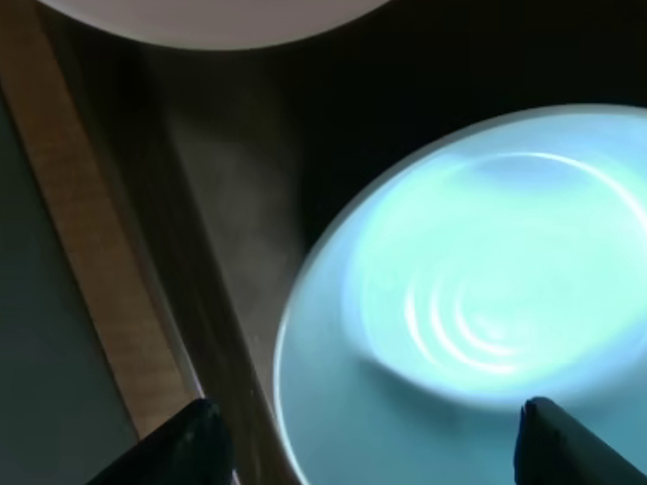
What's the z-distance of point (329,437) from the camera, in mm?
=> 138 mm
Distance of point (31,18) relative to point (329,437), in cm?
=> 12.9 cm
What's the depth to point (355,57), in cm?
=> 14.0 cm
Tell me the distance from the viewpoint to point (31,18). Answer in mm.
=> 145 mm
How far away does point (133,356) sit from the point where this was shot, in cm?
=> 17.7 cm
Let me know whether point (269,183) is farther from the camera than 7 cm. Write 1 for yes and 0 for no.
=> 1
